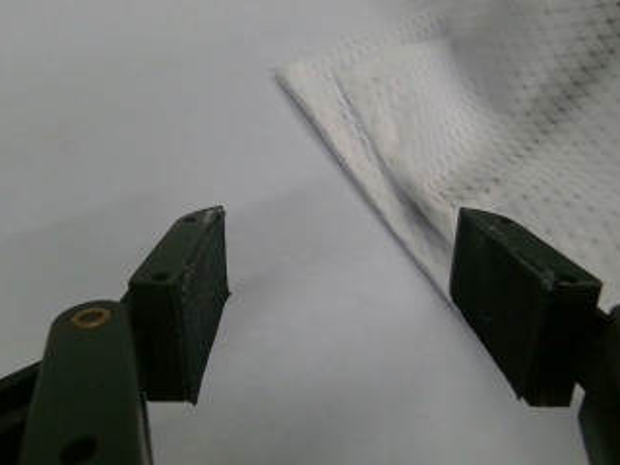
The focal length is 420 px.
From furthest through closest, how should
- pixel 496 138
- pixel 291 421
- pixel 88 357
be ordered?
pixel 496 138 → pixel 291 421 → pixel 88 357

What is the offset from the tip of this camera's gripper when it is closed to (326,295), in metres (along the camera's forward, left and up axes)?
(0.046, 0.001, -0.022)

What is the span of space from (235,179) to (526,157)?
146 mm

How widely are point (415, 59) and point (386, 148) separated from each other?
0.06 m

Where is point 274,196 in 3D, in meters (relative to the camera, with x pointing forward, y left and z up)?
(0.166, 0.014, 0.014)

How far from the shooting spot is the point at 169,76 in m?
0.17

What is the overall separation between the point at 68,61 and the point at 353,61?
0.404 feet

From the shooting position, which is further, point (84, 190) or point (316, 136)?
point (316, 136)

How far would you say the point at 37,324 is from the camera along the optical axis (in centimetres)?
12.7

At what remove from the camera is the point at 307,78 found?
189mm

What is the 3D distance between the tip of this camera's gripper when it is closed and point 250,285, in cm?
5.1

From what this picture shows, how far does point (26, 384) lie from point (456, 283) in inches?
3.72

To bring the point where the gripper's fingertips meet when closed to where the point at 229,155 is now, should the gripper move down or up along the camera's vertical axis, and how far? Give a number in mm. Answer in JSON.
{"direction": "up", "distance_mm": 32}

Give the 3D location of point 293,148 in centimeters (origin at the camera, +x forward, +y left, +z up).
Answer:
(17.7, 0.7, 3.5)

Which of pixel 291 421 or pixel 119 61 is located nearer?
pixel 291 421

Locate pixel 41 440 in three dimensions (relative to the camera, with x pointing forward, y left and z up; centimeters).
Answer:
(4.7, 3.1, -2.4)

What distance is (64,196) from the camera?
5.62 inches

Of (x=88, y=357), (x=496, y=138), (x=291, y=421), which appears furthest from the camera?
(x=496, y=138)

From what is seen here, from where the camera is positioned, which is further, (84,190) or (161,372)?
(84,190)

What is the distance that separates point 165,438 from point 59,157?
10.3cm

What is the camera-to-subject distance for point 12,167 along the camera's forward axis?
141 millimetres

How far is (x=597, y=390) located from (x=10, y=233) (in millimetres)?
161

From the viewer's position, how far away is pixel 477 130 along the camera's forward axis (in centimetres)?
21.3

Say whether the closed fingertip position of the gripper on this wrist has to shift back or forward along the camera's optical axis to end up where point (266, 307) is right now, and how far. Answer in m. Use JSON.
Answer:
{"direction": "forward", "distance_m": 0.038}

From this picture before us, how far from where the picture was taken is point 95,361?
0.06m

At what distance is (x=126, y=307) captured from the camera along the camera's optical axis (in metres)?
0.07

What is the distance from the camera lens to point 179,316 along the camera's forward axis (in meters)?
0.07
